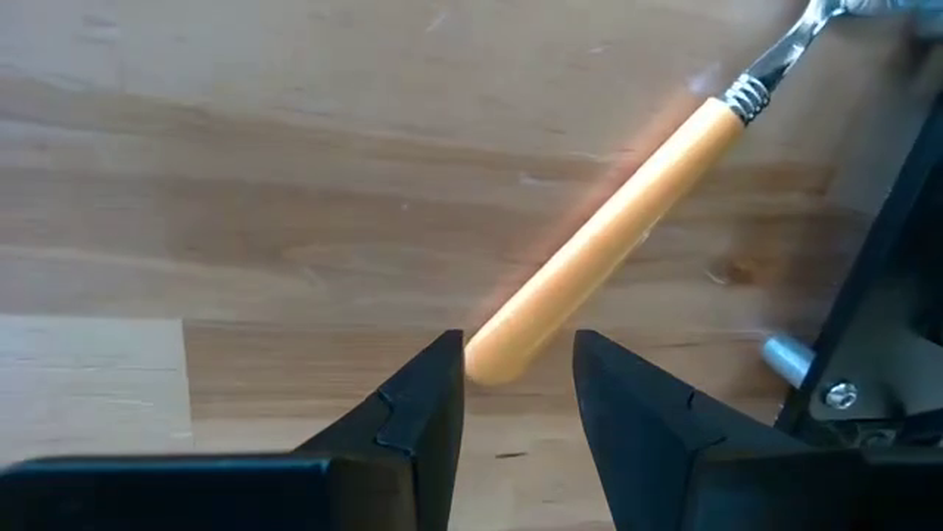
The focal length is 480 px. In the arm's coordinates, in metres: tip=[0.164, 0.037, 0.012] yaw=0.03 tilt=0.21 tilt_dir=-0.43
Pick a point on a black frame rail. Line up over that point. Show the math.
Black frame rail: at (884, 295)
Where the gripper would land: (494, 288)
Gap right in the image ≈ 0.114 m
Gap up in the image ≈ -0.004 m
Image right, in the arm's axes = (cos(yaw), sin(yaw)) = (cos(0.03), sin(0.03)) = (1.000, 0.030)
Image up, in the arm's axes = (-sin(yaw), cos(yaw)) = (-0.030, 1.000)
Move = gap right × image right + gap up × image up = 0.114 × (1.000, 0.030) + (-0.004) × (-0.030, 1.000) = (0.114, -0.001) m
Goal = tip + move = (0.164, 0.037) + (0.114, -0.001) = (0.278, 0.036) m
Length of the move = √(0.114² + (-0.001)²) = 0.114 m
Lined up before moving (within 0.02 m)? 0.114 ≥ 0.02, so no
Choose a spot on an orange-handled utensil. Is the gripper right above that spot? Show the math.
Orange-handled utensil: at (619, 207)
Where the gripper would land: (494, 288)
Gap right in the image ≈ 0.032 m
Gap up in the image ≈ 0.024 m
Image right, in the arm's axes = (cos(yaw), sin(yaw)) = (cos(0.03), sin(0.03)) = (1.000, 0.030)
Image up, in the arm's axes = (-sin(yaw), cos(yaw)) = (-0.030, 1.000)
Move = gap right × image right + gap up × image up = 0.032 × (1.000, 0.030) + 0.024 × (-0.030, 1.000) = (0.031, 0.025) m
Goal = tip + move = (0.164, 0.037) + (0.031, 0.025) = (0.195, 0.062) m
Length of the move = √(0.031² + 0.025²) = 0.040 m
Lined up (within 0.02 m)? 0.040 ≥ 0.02, so no
